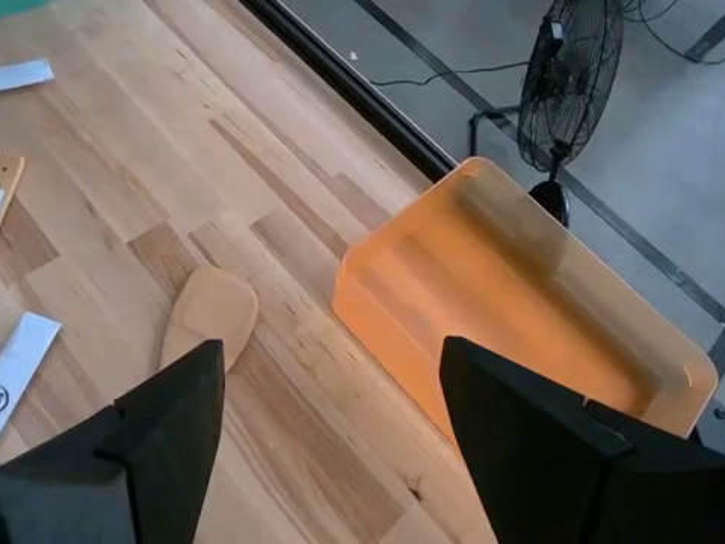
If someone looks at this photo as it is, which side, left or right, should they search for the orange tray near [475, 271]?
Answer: right
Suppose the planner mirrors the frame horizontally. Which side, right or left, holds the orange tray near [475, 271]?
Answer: left
